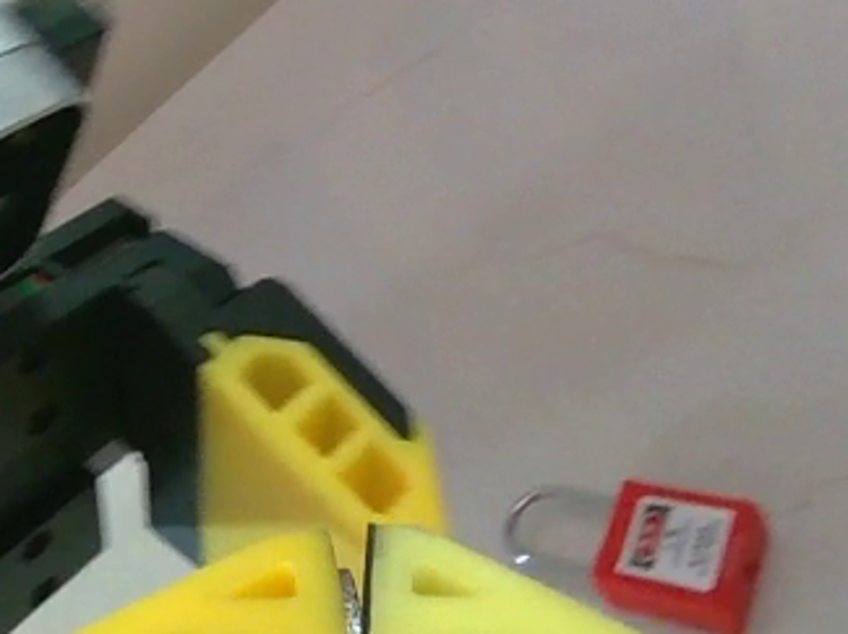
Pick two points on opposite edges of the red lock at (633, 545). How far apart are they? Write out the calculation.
Actual size: about 4.0 cm
Edge pixels: (618, 605), (650, 484)
Size in pixels = sqrt((650 - 618)^2 + (605 - 484)^2) = 125 px
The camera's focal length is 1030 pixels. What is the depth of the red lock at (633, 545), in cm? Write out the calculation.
Depth = focal length * actual size / size in pixels = 1030 * 4.0 / 125 = 33.0 cm
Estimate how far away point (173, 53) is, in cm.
81.3
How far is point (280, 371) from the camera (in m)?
0.176
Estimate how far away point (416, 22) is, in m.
0.662
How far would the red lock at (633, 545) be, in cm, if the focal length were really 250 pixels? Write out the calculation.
Depth = focal length * actual size / size in pixels = 250 * 4.0 / 125 = 8.0 cm
